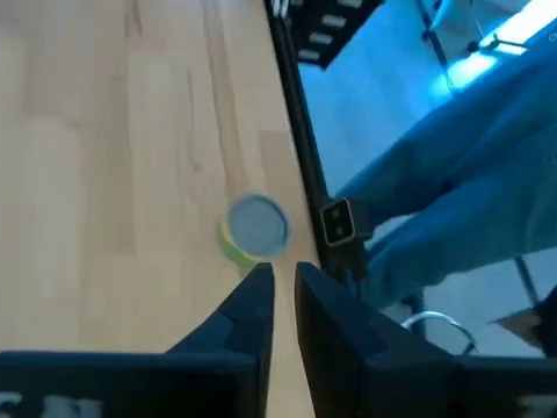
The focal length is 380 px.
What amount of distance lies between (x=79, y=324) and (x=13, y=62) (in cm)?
25.6

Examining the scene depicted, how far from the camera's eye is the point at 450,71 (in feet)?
7.621

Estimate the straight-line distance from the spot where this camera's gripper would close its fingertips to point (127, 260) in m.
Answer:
0.250

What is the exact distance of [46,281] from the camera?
0.285 metres

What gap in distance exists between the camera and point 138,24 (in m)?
0.416

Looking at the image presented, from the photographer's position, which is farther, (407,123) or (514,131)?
(407,123)

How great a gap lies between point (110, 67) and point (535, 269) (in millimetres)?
2227

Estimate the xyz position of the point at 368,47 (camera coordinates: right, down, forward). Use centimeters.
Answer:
(48.3, -88.1, 209.5)

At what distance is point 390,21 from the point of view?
2.295 metres

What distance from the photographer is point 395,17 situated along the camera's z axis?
7.631 ft

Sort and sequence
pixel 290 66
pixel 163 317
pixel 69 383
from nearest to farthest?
pixel 69 383 → pixel 163 317 → pixel 290 66

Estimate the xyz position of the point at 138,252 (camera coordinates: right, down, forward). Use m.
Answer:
(-0.126, 0.039, 0.327)

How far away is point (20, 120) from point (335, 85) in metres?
1.690

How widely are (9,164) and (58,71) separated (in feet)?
0.361

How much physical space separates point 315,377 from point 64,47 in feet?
1.361

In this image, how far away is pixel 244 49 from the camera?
1.561ft

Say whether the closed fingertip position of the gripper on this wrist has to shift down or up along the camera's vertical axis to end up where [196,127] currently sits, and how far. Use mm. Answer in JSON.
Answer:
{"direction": "up", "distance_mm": 109}

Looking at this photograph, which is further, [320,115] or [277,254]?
[320,115]

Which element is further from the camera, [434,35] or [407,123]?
[434,35]

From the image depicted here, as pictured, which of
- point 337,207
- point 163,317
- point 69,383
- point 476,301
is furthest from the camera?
point 476,301

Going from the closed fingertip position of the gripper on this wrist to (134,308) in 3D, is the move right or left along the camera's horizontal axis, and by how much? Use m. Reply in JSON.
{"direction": "left", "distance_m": 0.124}

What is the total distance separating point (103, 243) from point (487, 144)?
0.536m

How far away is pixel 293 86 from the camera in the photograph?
1.595 ft

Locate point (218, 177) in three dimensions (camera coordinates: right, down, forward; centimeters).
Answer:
(-6.4, -3.3, 39.1)

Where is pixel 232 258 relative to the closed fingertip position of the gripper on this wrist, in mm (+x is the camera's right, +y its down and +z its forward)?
(-45, 27, 250)

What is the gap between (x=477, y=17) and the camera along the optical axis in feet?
8.694

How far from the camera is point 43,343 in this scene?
0.270 metres
